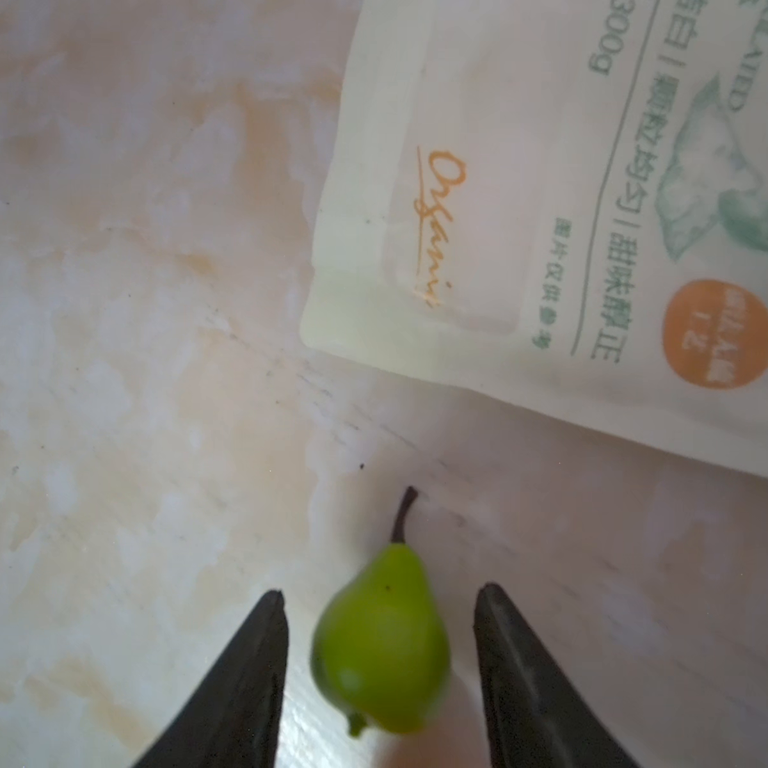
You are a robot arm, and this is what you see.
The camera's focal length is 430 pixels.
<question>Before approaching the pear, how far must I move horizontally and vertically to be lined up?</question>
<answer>0 millimetres to the right, 4 millimetres down.</answer>
